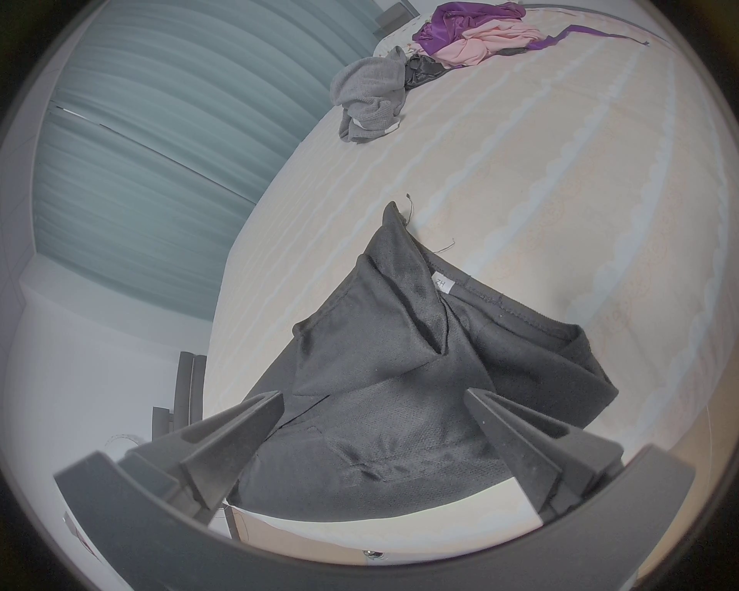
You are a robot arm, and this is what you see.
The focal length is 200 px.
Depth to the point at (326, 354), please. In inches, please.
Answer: 7.6 in
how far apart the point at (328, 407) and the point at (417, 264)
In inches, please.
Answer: 6.0 in
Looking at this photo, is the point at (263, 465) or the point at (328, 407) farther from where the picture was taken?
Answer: the point at (263, 465)
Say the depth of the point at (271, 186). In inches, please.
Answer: 38.2 in
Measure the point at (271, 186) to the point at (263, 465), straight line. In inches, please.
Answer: 47.9 in
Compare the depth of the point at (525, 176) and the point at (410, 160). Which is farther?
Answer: the point at (410, 160)
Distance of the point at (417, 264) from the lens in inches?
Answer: 6.0 in
